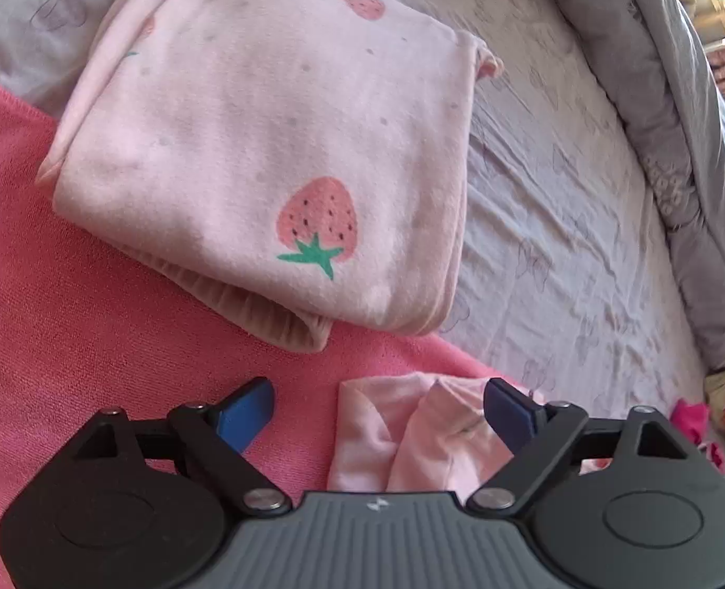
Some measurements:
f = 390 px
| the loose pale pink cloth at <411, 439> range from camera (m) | 0.16 |
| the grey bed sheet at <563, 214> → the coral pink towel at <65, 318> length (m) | 0.37 |
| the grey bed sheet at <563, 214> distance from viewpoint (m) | 0.32 |
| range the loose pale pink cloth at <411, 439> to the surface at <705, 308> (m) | 0.90 |
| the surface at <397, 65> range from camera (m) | 0.17 |
